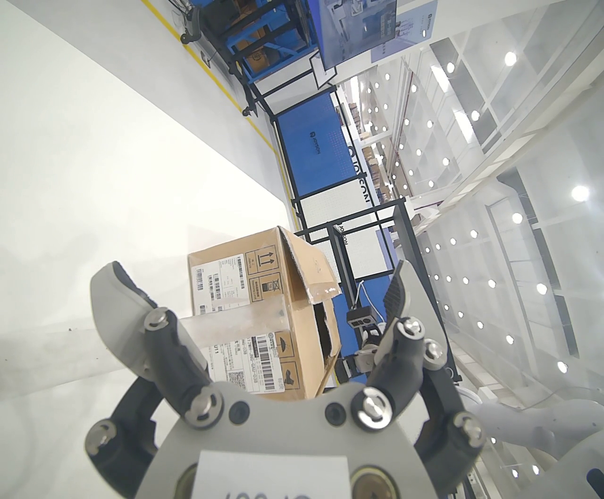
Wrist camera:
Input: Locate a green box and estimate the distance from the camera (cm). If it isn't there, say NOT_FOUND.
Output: NOT_FOUND
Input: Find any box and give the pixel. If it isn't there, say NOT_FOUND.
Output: column 265, row 301
